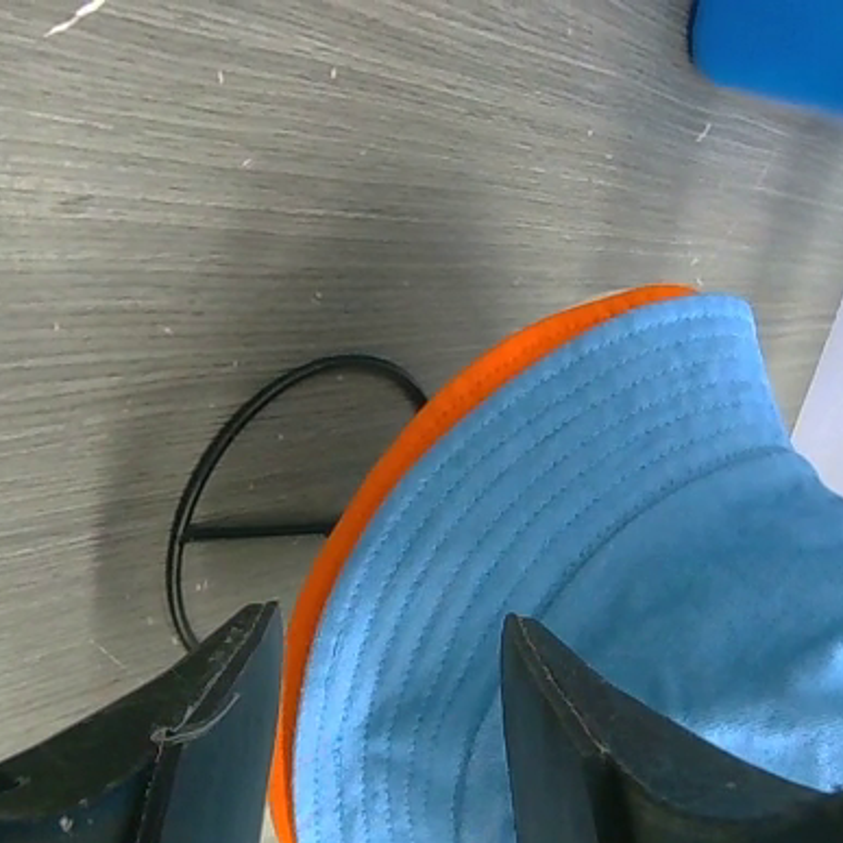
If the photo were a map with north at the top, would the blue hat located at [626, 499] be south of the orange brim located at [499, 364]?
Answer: Yes.
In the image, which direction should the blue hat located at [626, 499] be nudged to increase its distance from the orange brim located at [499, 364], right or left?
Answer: Right.
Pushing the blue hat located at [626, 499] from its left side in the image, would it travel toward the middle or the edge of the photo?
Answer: The edge.
